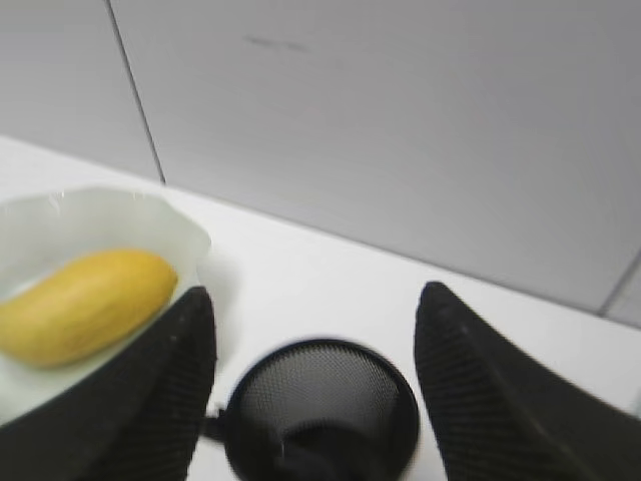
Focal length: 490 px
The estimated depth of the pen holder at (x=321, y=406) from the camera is 225 millimeters.
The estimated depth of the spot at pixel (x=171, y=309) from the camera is 104 millimeters.
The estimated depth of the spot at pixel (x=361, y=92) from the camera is 314 millimeters.
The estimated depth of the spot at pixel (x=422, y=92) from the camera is 297 millimeters.
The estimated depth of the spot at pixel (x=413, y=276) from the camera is 375 millimeters.
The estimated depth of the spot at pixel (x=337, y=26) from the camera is 292 millimeters.
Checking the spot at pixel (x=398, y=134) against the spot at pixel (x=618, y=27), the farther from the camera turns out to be the spot at pixel (x=398, y=134).
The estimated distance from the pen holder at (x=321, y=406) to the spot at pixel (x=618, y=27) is 225 millimeters.
